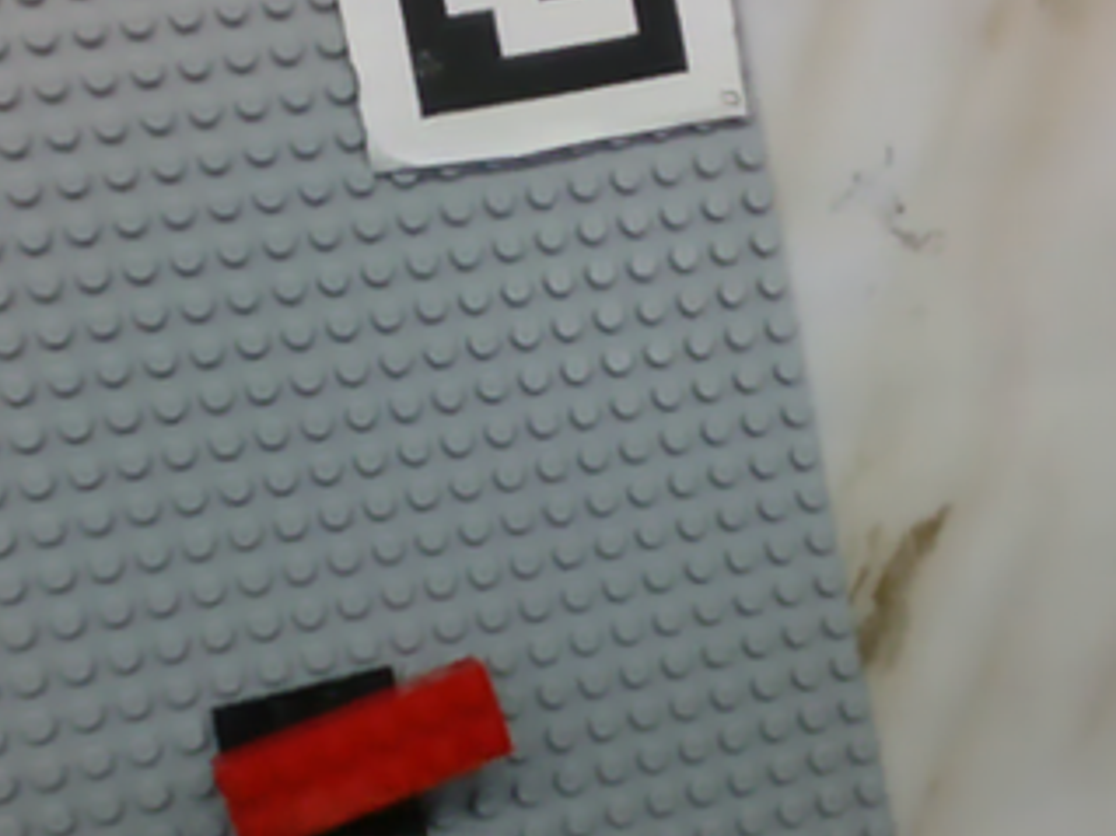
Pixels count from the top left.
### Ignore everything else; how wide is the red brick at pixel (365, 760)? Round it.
2 centimeters

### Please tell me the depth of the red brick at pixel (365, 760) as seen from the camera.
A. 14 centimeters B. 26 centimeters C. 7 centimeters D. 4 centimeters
B. 26 centimeters

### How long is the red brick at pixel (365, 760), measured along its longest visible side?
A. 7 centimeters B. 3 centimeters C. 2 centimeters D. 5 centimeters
D. 5 centimeters

